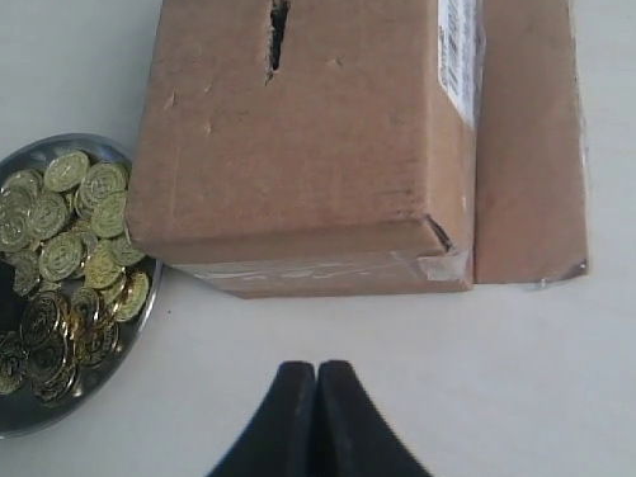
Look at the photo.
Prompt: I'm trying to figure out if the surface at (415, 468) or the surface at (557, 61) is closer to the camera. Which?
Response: surface at (415, 468)

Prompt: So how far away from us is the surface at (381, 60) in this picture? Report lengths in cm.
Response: 25.1

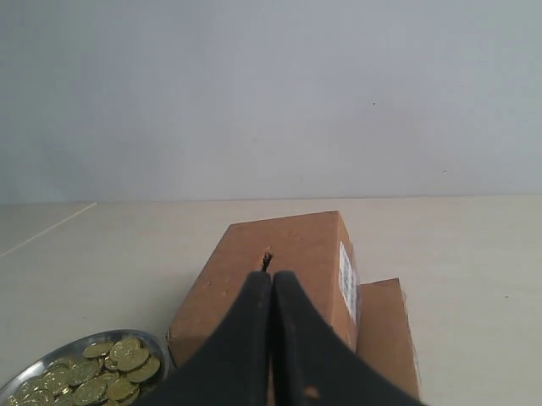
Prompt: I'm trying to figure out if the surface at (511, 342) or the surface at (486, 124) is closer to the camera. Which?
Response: surface at (511, 342)

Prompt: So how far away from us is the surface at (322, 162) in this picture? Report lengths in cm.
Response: 77.1

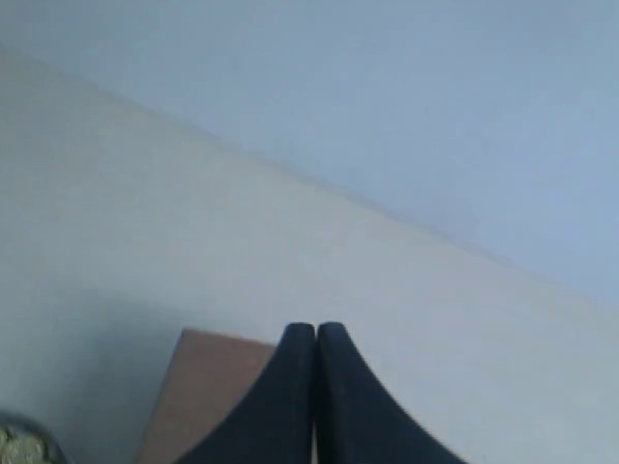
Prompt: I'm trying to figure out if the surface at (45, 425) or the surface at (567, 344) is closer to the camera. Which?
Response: surface at (45, 425)

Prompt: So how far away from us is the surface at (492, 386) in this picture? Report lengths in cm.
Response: 55.5

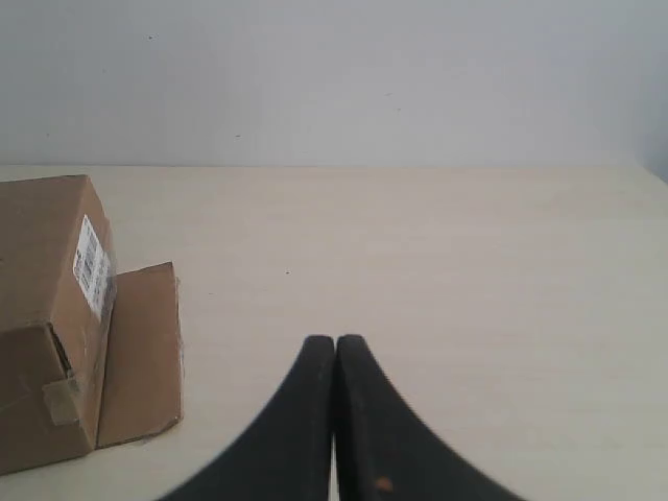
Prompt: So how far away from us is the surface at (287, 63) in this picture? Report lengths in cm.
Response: 64.5

